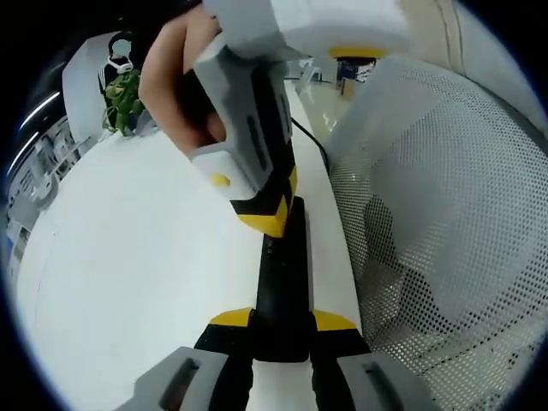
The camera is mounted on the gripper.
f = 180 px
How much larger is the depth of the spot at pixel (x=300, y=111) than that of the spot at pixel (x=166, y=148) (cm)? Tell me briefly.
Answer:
by 13.5 centimetres
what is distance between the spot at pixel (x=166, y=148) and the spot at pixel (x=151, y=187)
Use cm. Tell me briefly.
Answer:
14.3 centimetres
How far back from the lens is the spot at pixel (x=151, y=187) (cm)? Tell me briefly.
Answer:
It's roughly 22.1 centimetres from the lens.
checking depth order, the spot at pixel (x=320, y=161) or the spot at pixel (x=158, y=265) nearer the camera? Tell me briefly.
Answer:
The spot at pixel (x=158, y=265), I think.
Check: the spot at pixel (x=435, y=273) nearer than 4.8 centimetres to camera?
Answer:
Nope
